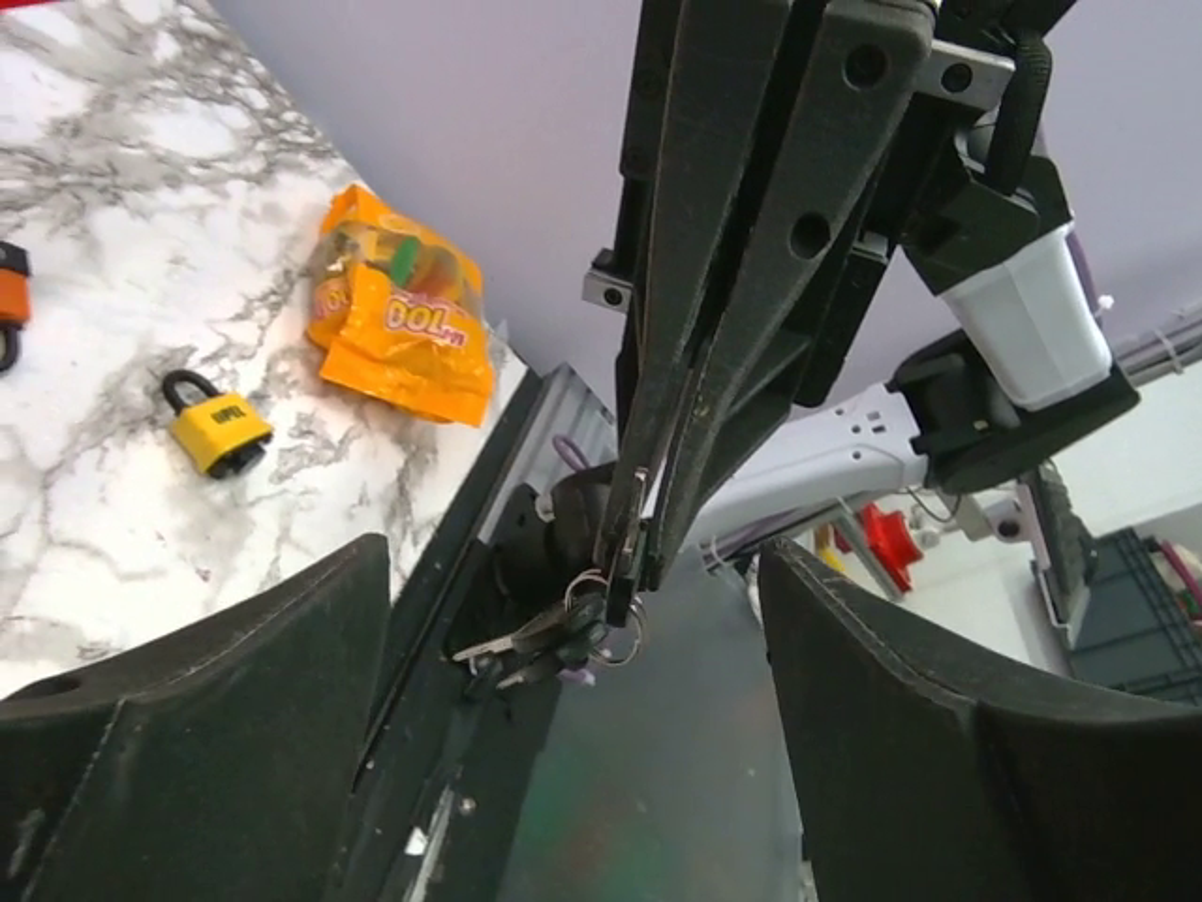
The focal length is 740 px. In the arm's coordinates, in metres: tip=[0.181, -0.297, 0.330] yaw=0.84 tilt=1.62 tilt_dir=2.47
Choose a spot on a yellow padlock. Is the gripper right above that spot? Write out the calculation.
Yellow padlock: pixel (218, 427)
Spot straight below the gripper: (13, 858)
Gap right in the picture ~ -0.016 m, after correcting for the viewing angle (in raw pixels, the point is right of the landing spot)
Gap up in the picture ~ 0.220 m
Picture right, in the arm's axes = (cos(yaw), sin(yaw)) = (cos(0.84), sin(0.84)) = (0.667, 0.745)
Picture up, in the arm's axes = (-sin(yaw), cos(yaw)) = (-0.745, 0.667)
Move = gap right * picture right + gap up * picture up = -0.016 * (0.667, 0.745) + 0.220 * (-0.745, 0.667) = (-0.175, 0.135) m
Goal = tip + move = (0.181, -0.297) + (-0.175, 0.135) = (0.006, -0.162) m
Length of the move = sqrt((-0.175)**2 + 0.135**2) = 0.221 m
Lined up (within 0.02 m)? 0.221 >= 0.02, so no
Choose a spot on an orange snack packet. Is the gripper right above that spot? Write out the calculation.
Orange snack packet: pixel (399, 324)
Spot straight below the gripper: (13, 858)
Gap right in the picture ~ 0.055 m
Gap up in the picture ~ 0.367 m
Picture right, in the arm's axes = (cos(yaw), sin(yaw)) = (cos(0.84), sin(0.84)) = (0.667, 0.745)
Picture up, in the arm's axes = (-sin(yaw), cos(yaw)) = (-0.745, 0.667)
Move = gap right * picture right + gap up * picture up = 0.055 * (0.667, 0.745) + 0.367 * (-0.745, 0.667) = (-0.237, 0.286) m
Goal = tip + move = (0.181, -0.297) + (-0.237, 0.286) = (-0.056, -0.011) m
Length of the move = sqrt((-0.237)**2 + 0.286**2) = 0.371 m
Lined up (within 0.02 m)? 0.371 >= 0.02, so no
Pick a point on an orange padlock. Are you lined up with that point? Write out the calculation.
Orange padlock: pixel (14, 262)
Spot straight below the gripper: (13, 858)
Gap right in the picture ~ -0.140 m
Gap up in the picture ~ 0.249 m
Picture right, in the arm's axes = (cos(yaw), sin(yaw)) = (cos(0.84), sin(0.84)) = (0.667, 0.745)
Picture up, in the arm's axes = (-sin(yaw), cos(yaw)) = (-0.745, 0.667)
Move = gap right * picture right + gap up * picture up = -0.140 * (0.667, 0.745) + 0.249 * (-0.745, 0.667) = (-0.279, 0.062) m
Goal = tip + move = (0.181, -0.297) + (-0.279, 0.062) = (-0.098, -0.235) m
Length of the move = sqrt((-0.279)**2 + 0.062**2) = 0.286 m
Lined up (within 0.02 m)? 0.286 >= 0.02, so no
